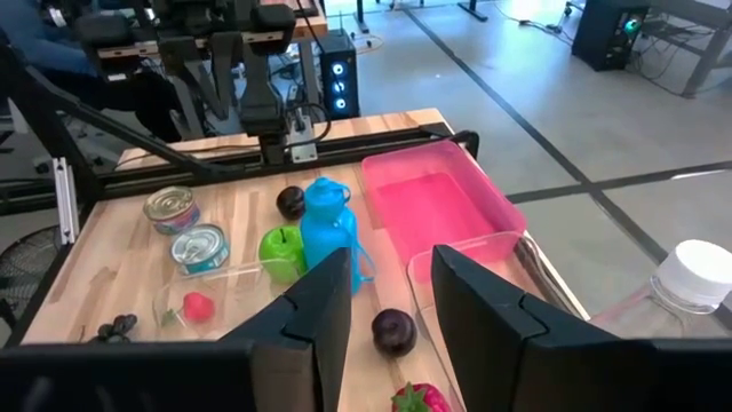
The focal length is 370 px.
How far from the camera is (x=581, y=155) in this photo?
7.460 feet

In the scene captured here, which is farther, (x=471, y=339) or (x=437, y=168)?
(x=437, y=168)

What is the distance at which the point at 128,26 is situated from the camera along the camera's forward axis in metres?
0.321

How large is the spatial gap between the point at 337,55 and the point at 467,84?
4.186 ft

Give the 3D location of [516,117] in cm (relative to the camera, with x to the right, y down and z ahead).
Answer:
(109.3, -61.4, 266.5)

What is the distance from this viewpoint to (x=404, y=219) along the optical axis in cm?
65.4

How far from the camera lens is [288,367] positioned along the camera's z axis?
0.148 feet

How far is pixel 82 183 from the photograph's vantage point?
697mm

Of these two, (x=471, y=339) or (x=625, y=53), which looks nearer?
(x=471, y=339)

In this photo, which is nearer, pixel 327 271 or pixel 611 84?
pixel 327 271

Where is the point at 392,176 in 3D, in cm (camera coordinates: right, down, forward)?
(5.6, -5.1, 72.9)

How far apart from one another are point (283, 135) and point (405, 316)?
0.444 m

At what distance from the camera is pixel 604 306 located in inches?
58.02

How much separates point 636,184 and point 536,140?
624 millimetres

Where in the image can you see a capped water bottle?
(698,275)

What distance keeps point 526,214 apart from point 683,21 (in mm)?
2483

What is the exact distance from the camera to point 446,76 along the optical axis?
3.273 m

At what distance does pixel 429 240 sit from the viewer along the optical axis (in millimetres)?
614
